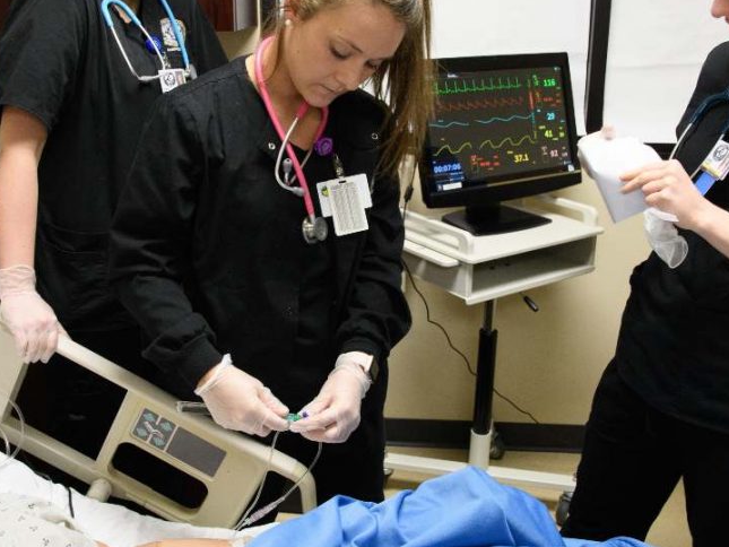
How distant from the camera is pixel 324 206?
53.3 inches

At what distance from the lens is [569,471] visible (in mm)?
2762

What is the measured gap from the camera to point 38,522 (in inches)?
50.7

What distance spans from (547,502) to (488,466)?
205 mm

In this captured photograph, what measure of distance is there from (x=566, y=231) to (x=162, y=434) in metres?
1.29

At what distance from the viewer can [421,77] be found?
1.33 meters

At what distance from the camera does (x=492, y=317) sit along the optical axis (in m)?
2.39

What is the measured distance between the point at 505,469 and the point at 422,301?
59cm

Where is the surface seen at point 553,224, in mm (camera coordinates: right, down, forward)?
(534, -141, 2332)

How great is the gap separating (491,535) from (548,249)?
1350 millimetres

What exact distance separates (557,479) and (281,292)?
1.49 metres

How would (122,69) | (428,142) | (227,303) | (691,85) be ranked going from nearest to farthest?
(227,303) < (122,69) < (428,142) < (691,85)

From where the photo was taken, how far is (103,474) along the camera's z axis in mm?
1545

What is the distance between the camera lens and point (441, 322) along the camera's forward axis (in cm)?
271

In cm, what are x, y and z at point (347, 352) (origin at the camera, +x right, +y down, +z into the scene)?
(-3, 14, 143)

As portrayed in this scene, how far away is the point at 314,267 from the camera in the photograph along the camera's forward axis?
139 centimetres

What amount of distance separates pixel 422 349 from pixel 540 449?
0.57 m

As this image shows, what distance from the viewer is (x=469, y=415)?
2839 mm

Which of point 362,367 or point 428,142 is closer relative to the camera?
point 362,367

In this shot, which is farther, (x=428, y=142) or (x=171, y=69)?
(x=428, y=142)

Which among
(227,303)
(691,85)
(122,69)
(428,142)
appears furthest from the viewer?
(691,85)

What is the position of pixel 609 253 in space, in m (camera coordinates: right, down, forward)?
(0.78, -0.06, 2.64)

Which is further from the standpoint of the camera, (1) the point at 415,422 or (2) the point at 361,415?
(1) the point at 415,422
